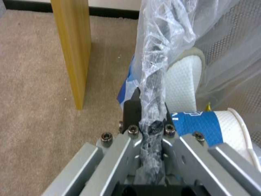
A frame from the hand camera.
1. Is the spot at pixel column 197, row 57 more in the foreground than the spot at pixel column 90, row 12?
Yes.
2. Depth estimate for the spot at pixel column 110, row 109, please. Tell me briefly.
577 millimeters.
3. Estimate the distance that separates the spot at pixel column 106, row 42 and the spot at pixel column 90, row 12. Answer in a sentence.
It comes to 276 millimeters.
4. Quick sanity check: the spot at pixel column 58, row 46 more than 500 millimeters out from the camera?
Yes.
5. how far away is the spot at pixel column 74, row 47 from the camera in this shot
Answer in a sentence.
I'd estimate 432 millimeters.
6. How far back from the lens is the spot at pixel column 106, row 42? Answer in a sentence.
It's 817 millimeters away.
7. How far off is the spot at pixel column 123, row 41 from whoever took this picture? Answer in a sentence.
It's roughly 842 millimeters from the lens.
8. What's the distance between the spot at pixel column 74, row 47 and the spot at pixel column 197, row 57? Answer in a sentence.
My estimate is 384 millimeters.
